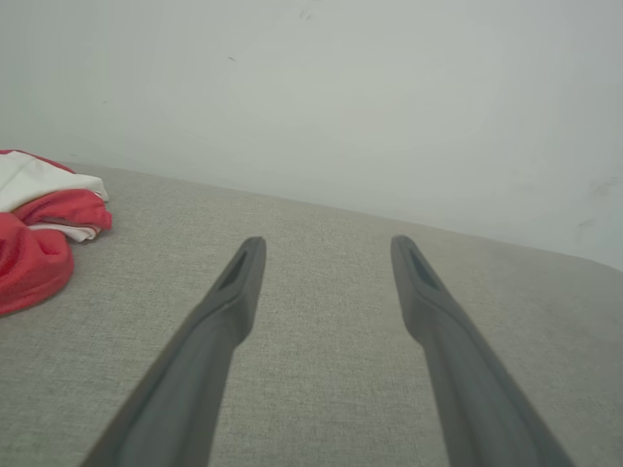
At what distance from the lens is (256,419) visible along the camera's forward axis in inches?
7.77

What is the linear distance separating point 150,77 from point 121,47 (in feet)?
0.20

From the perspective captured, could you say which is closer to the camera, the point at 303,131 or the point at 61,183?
the point at 61,183

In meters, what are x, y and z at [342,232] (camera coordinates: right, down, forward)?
(0.040, -0.001, 0.410)

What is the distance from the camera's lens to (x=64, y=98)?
1.827ft

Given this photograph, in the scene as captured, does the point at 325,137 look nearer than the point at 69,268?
No

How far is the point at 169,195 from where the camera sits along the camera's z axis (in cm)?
41.2

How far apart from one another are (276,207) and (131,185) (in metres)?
0.18

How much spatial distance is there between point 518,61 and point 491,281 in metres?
0.43

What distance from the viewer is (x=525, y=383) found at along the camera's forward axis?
255 mm

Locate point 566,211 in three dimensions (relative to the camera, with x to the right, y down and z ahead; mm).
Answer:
(596, -50, 682)

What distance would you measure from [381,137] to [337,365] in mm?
469

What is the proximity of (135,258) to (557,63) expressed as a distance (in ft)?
2.41

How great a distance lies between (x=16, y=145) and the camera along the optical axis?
594 mm

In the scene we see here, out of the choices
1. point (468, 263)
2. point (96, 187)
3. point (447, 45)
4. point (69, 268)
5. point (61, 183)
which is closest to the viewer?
point (69, 268)

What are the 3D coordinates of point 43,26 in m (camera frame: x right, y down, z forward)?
(-0.427, -0.329, 0.500)

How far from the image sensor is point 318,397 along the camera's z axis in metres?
0.22

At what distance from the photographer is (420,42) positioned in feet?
1.68

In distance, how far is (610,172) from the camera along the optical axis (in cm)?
63.3

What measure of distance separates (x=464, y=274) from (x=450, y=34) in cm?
41.4

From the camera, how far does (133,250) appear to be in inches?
11.76

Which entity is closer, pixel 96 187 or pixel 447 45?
pixel 96 187

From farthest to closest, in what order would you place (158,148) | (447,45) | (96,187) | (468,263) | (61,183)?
(158,148) > (447,45) > (468,263) > (96,187) > (61,183)
